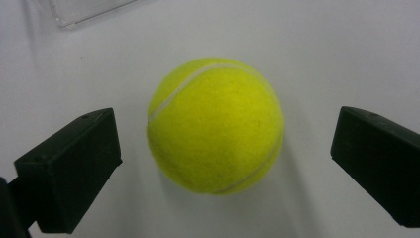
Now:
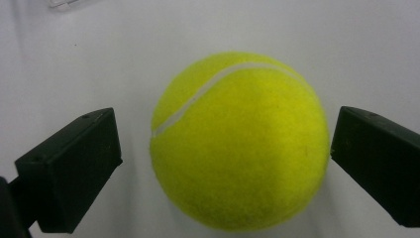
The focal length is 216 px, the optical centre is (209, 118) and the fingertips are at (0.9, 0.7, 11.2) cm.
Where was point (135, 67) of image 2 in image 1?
[132, 75]
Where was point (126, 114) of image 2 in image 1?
[125, 115]
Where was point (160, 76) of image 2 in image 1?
[155, 81]
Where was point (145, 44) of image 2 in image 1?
[141, 55]
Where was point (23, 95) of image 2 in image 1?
[35, 100]
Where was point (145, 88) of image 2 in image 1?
[141, 92]
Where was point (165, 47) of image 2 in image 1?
[159, 57]
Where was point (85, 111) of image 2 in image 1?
[86, 112]
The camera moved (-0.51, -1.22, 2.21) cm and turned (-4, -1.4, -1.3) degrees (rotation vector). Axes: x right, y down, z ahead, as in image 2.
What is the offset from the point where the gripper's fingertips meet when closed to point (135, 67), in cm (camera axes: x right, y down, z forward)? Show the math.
In image 1: (132, 75)
Lens distortion: small
With the camera's turn undone = (132, 75) rotated by (4, 1.4, 1.3) degrees = (138, 58)
Parallax in y = 58 - 67 = -9 px, too small to triangulate
Estimated depth ≈ 13.3 cm
Right of the camera = (x - centre x) · depth / focal length = (135 - 209) · 13.3 / 216 = -4.6 cm
Down from the camera = (y - centre y) · depth / focal length = (67 - 118) · 13.3 / 216 = -3.1 cm
From the fingertips = (right, down, depth) - fingertips = (-4.6, -3.1, 13.3) - (0.9, 0.7, 11.2) = (-5.5, -3.8, 2.1) cm
If I closed now, would that point be between the fingertips? no
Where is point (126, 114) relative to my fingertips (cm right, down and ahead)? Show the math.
In image 1: (125, 115)
Lens distortion: small
With the camera's turn undone = (125, 115) rotated by (4, 1.4, 1.3) degrees = (131, 98)
Parallax in y = 98 - 114 = -16 px
Pixels from centre = 98 - 118 = -20 px
Depth = (focal length · move down - pixels from centre · move ahead) / parallax = (216 · (-1.22) - (-20) · 2.21) / (-16) = (-263.52 - (-44.2)) / (-16) = -219.32 / (-16) = 13.7 cm
Right of the camera = (x - centre x) · depth / focal length = (126 - 209) · 13.7 / 216 = -5.3 cm
Down from the camera = (y - centre y) · depth / focal length = (114 - 118) · 13.7 / 216 = -0.3 cm
From the fingertips = (right, down, depth) - fingertips = (-5.3, -0.3, 13.7) - (0.9, 0.7, 11.2) = (-6.2, -1.0, 2.5) cm
If I closed now, would that point be between the fingertips? no
